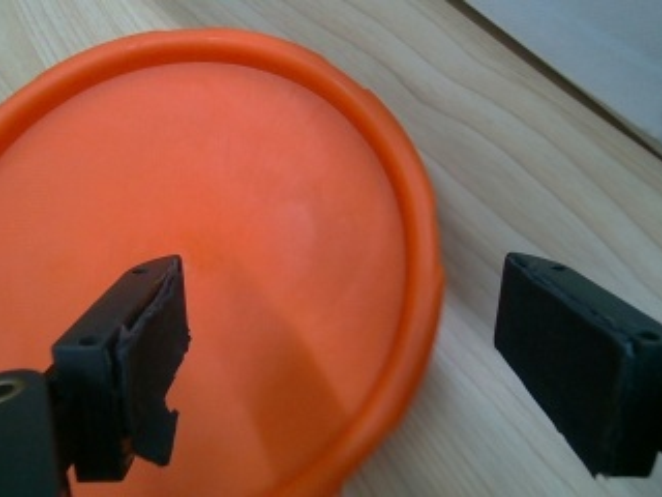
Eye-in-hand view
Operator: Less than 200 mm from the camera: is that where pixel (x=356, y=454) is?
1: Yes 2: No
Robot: 1: Yes
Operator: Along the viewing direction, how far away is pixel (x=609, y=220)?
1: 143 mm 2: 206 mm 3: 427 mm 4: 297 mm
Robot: 1: 143 mm
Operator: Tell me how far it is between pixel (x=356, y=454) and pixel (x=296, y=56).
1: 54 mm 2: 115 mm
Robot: 2: 115 mm
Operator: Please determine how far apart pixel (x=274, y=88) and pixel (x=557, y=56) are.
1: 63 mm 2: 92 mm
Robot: 2: 92 mm
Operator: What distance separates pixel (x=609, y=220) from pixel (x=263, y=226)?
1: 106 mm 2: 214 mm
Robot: 1: 106 mm
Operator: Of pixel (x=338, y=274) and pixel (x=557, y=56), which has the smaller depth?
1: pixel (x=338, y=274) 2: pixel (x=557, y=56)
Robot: 1: pixel (x=338, y=274)
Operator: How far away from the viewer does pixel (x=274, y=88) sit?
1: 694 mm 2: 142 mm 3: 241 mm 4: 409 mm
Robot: 2: 142 mm
